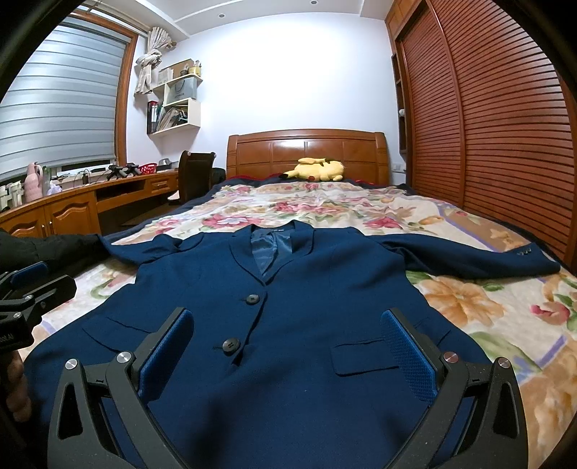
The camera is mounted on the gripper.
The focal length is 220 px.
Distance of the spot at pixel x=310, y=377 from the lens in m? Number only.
0.16
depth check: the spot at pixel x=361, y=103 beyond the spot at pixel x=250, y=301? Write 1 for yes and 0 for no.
1
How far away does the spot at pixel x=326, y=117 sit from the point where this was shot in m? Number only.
1.69
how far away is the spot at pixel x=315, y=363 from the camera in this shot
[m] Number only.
0.17
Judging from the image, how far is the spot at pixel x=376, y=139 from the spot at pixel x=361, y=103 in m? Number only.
0.36
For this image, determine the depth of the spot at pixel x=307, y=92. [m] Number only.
1.64
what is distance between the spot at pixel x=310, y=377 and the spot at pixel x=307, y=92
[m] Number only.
2.08
